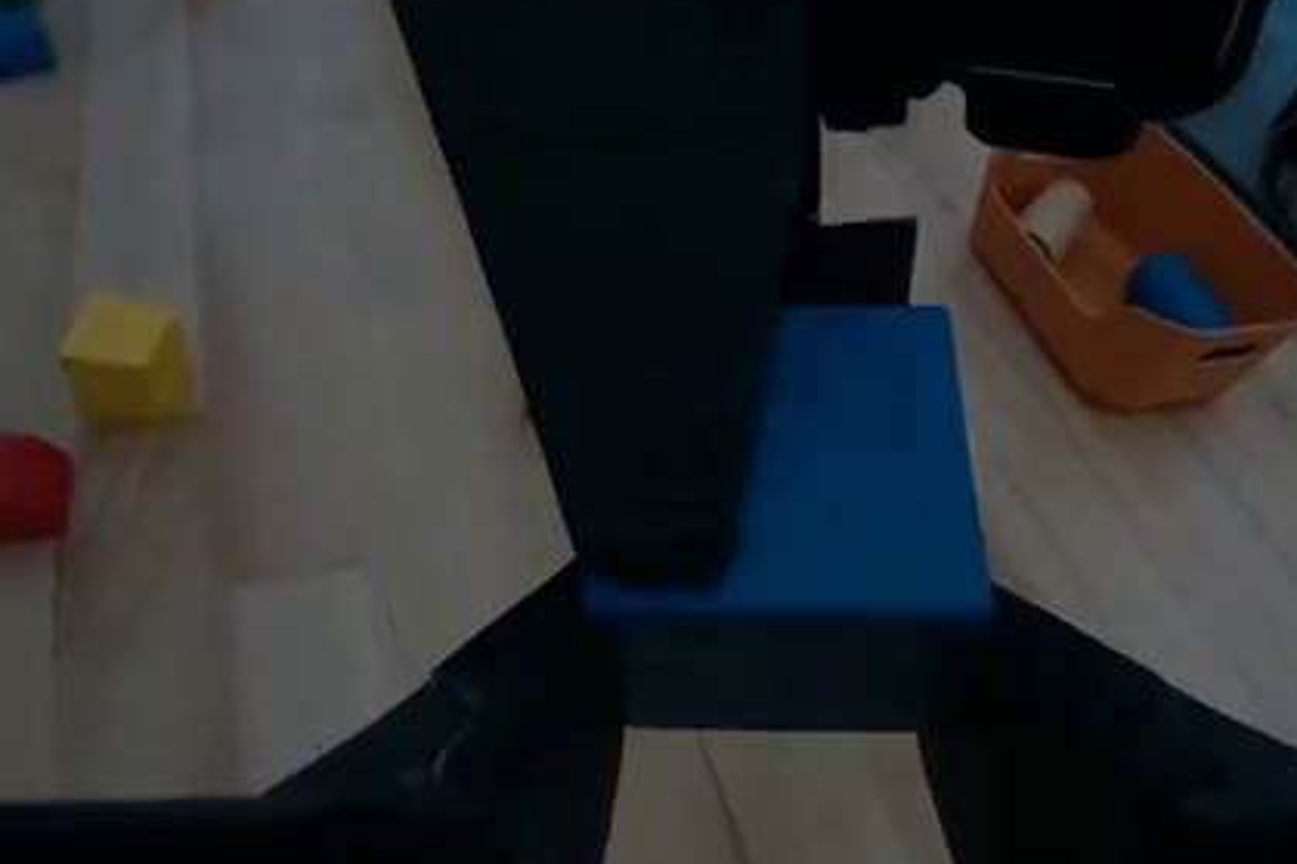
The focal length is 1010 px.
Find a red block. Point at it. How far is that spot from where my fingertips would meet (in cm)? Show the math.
Where the fingertips would meet: at (774, 592), depth ≈ 10.9 cm
Red block: at (4, 481), depth ≈ 31.5 cm
Ahead = object depth - fingertip depth = 31.5 - 10.9 = 20.6 cm
Right of the fingertips ≈ -22.1 cm
Down from the fingertips ≈ 0.1 cm
Total distance = √(ahead² + right² + down²) = √(20.6² + (-22.1)² + 0.1²) = 30.2 cm
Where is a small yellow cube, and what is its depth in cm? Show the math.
Pixel: (128, 366)
Edge pixels: (126, 298), (126, 422)
Apparent span = 422 - 298 = 124 px
True span ≈ 4.4 cm
Depth = focal length · true span / apparent span = 1010 · 4.4 / 124 = 35.8 cm
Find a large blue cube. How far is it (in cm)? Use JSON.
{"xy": [831, 636], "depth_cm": 8.4}
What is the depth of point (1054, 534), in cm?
40.0
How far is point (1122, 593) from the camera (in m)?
0.385
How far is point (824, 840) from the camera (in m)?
0.303
